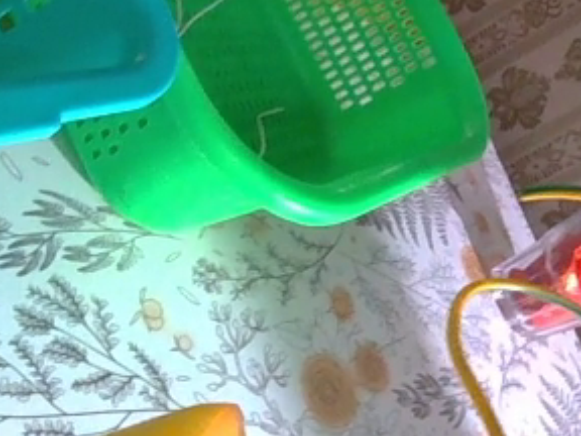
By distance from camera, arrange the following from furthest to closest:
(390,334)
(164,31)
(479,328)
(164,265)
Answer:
1. (479,328)
2. (390,334)
3. (164,265)
4. (164,31)

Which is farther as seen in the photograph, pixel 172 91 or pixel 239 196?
pixel 239 196

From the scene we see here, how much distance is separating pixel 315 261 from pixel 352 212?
0.135m

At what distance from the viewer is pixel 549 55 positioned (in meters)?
0.748

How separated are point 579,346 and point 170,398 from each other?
1.454ft

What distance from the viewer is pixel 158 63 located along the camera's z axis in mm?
251

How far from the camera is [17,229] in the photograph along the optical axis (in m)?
0.322

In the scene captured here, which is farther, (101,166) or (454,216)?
(454,216)

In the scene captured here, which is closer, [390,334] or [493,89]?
[390,334]

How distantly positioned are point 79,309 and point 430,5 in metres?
0.280

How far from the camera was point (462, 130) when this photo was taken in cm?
45.2

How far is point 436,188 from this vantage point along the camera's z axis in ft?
1.949

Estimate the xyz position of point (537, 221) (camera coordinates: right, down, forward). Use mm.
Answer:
(244, 4, 757)

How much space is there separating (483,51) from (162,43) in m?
0.604

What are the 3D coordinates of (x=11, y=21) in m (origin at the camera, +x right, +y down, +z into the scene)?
(-0.092, -0.066, 0.278)

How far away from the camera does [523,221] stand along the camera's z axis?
0.691 meters

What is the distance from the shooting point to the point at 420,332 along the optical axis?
493mm

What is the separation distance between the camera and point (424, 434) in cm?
44.9

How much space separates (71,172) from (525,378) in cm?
36.4

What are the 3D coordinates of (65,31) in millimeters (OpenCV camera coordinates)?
(-72, -61, 267)

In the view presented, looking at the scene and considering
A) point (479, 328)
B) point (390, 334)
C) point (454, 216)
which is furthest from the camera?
point (454, 216)

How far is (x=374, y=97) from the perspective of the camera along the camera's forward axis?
0.496 meters

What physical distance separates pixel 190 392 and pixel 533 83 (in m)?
0.541
